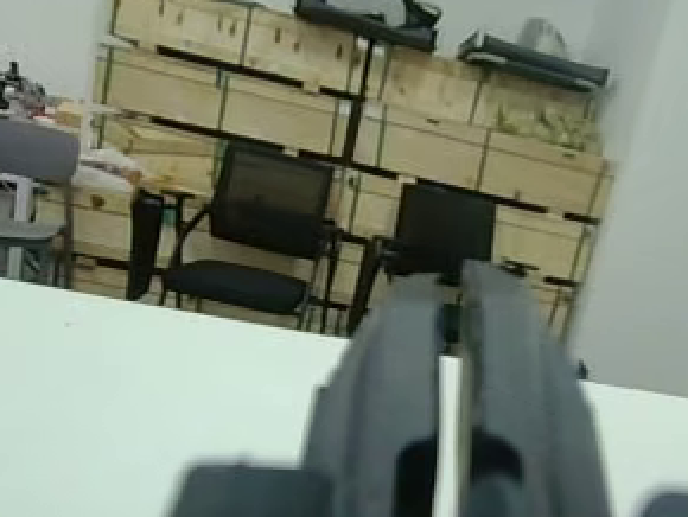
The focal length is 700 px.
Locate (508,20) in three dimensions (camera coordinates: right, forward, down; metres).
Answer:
(0.740, 3.212, -1.061)

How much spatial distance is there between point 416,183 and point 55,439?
2.28 m

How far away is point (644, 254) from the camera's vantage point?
2602mm

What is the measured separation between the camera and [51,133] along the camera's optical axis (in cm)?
251.7

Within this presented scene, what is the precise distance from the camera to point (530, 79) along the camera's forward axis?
2.81 m

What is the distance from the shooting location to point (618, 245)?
2.61 meters

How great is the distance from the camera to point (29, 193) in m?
2.74

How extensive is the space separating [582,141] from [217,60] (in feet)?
4.73

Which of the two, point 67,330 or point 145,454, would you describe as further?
point 67,330

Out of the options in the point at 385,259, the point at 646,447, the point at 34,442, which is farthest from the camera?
the point at 385,259

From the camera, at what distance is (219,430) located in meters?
0.45

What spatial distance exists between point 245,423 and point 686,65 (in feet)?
8.51

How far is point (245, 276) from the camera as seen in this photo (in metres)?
2.50

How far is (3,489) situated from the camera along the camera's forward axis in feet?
1.11

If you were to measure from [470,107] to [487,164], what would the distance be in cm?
23.6

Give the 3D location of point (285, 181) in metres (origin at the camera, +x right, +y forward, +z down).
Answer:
(-0.201, 2.605, -0.269)

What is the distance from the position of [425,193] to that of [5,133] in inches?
54.47

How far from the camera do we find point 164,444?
0.41 m

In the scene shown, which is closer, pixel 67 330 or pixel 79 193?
pixel 67 330

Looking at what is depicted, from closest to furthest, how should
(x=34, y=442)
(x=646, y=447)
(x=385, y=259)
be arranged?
(x=34, y=442), (x=646, y=447), (x=385, y=259)

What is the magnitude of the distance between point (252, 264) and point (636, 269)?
1469 mm

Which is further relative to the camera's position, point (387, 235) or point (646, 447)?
point (387, 235)

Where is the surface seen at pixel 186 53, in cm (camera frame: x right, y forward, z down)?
(-56.7, 281.3, -74.5)
